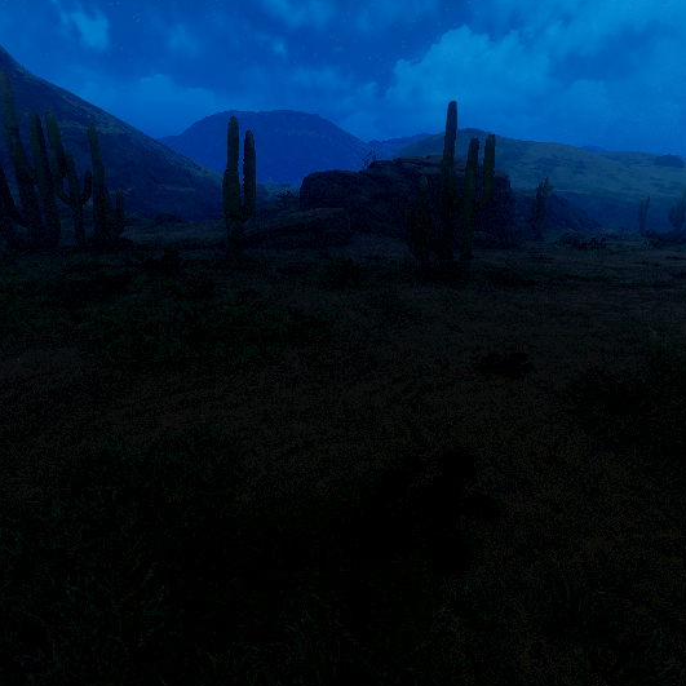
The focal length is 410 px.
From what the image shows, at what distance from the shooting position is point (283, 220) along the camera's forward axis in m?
18.8

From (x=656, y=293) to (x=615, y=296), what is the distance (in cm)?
108

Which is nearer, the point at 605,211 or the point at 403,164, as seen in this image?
the point at 403,164

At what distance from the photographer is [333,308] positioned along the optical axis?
6.57m

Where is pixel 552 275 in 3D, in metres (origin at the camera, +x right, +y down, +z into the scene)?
(5.30, -1.70, 10.31)

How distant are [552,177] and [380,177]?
55.1 m

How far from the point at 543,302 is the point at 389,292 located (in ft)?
8.94

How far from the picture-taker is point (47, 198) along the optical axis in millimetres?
13974

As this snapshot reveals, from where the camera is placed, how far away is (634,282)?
940 cm

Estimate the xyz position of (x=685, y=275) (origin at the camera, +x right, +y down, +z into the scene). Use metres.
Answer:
(8.67, -1.70, 10.25)

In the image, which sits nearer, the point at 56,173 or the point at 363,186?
the point at 56,173

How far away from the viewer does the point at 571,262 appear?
1254 cm

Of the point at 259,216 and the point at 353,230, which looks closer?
the point at 353,230

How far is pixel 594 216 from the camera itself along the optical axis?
54.6 m

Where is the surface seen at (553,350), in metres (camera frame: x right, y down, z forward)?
(2.34, 0.08, 4.57)

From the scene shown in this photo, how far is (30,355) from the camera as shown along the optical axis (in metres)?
4.28

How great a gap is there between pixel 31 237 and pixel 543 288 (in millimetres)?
16437

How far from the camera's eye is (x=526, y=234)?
30343 mm

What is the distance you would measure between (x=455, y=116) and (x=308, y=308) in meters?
6.05

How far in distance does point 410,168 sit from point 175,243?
1366 centimetres

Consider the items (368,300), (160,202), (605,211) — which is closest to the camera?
(368,300)

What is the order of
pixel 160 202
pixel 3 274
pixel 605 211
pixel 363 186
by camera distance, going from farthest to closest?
pixel 605 211 > pixel 160 202 > pixel 363 186 > pixel 3 274

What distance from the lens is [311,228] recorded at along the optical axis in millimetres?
16631
